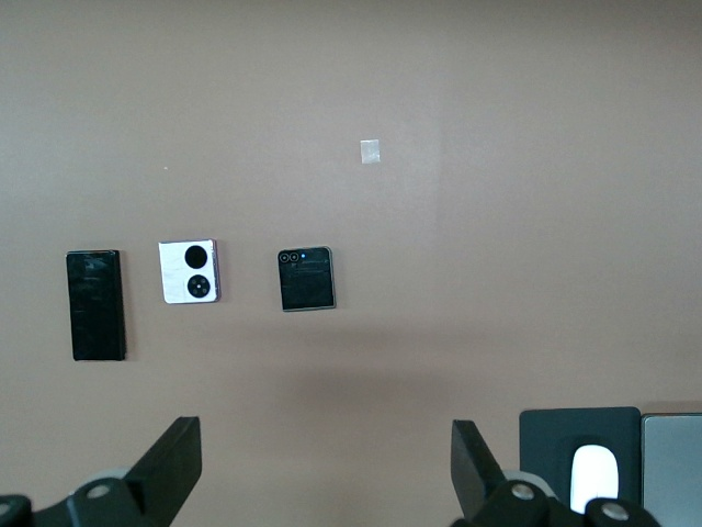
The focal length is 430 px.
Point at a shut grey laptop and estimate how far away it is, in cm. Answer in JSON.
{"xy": [671, 461], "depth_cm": 56.7}
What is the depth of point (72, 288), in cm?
59.3
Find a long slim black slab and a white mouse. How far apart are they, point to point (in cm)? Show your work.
Long slim black slab: pixel (95, 305), depth ≈ 59.4 cm
White mouse: pixel (592, 477), depth ≈ 56.9 cm
Difference in the image plane ≈ 72.3 cm
Depth difference = 59.4 - 56.9 = 2.5 cm
Straight-line distance = √(difference in the image plane² + depth difference²) = √(72.3² + 2.5²) = 72.3 cm
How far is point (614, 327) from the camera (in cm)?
56.5
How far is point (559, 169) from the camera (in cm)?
55.1
